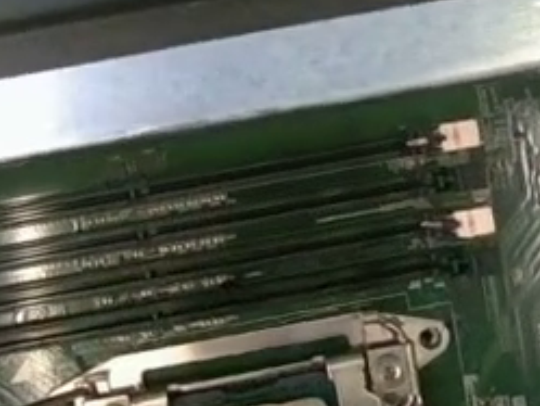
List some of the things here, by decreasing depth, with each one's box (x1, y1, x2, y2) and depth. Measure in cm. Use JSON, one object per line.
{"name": "white plastic connector", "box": [451, 206, 497, 239], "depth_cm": 20.1}
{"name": "white plastic connector", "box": [436, 119, 481, 152], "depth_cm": 20.0}

